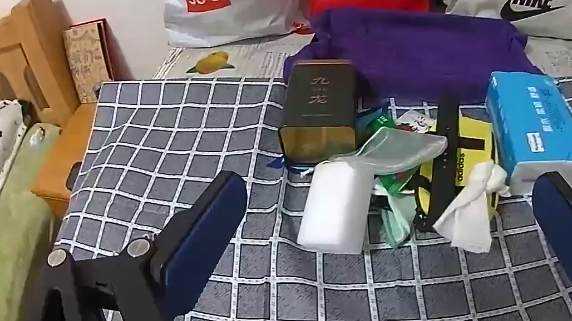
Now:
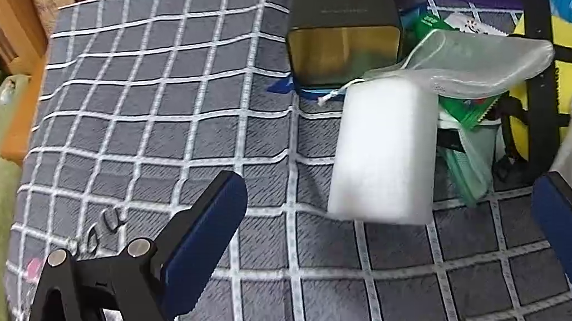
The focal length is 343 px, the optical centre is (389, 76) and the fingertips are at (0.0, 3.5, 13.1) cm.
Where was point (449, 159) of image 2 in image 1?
[383, 216]
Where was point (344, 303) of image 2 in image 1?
[302, 299]
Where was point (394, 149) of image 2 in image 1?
[339, 207]
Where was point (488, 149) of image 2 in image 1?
[409, 209]
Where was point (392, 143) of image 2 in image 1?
[338, 203]
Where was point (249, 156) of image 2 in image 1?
[252, 207]
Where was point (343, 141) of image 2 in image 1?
[310, 201]
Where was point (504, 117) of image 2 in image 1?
[415, 188]
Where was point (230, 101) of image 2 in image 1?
[240, 171]
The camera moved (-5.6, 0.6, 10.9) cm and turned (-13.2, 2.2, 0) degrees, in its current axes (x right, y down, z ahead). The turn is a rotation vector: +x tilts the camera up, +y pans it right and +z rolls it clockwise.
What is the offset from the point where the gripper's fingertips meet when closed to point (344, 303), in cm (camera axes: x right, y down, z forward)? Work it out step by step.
In image 1: (302, 299)
Lens distortion: too large to triangulate
Depth by eye ≈ 15.1 cm
Right of the camera ≈ -2.4 cm
Down from the camera ≈ 12.0 cm
Offset = (right, down, depth) - fingertips = (-2.4, 12.0, 15.1) - (0.0, 3.5, 13.1) = (-2.4, 8.5, 2.0) cm
Would the fingertips close on that exact spot? no
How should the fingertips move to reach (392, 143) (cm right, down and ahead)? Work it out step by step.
In image 1: (338, 203)
Lens distortion: too large to triangulate
Depth by eye ≈ 17.9 cm
Right of the camera = (x - centre x) × depth / focal length = (392 - 389) × 17.9 / 343 = 0.2 cm
Down from the camera = (y - centre y) × depth / focal length = (143 - 76) × 17.9 / 343 = 3.5 cm
Offset = (right, down, depth) - fingertips = (0.2, 3.5, 17.9) - (0.0, 3.5, 13.1) = (0.2, 0.0, 4.8) cm
Would the fingertips close on that exact spot? no
